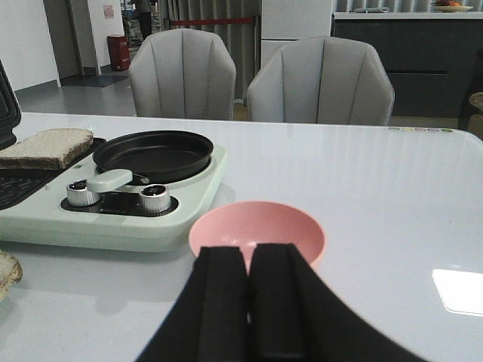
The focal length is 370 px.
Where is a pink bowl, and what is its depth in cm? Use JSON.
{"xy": [244, 224], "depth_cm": 41.3}
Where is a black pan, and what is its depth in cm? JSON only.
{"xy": [158, 156], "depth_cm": 55.8}
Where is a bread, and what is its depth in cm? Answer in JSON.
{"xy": [53, 148], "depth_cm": 53.4}
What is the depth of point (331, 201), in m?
0.540
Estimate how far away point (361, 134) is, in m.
0.817
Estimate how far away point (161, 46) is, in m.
1.752
